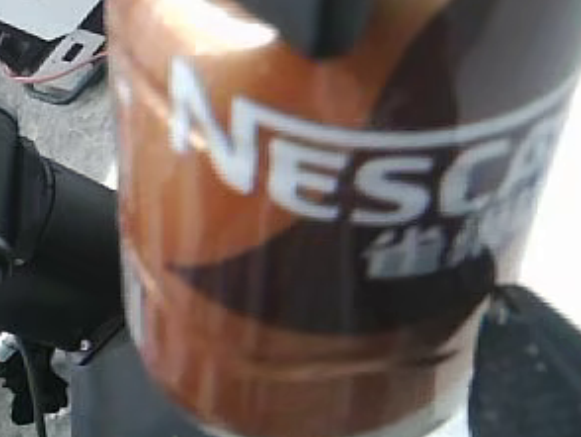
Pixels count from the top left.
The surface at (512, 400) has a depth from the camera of 108 millimetres.
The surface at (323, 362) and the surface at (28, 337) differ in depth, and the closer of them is the surface at (323, 362).
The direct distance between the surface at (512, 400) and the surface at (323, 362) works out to 22 millimetres.
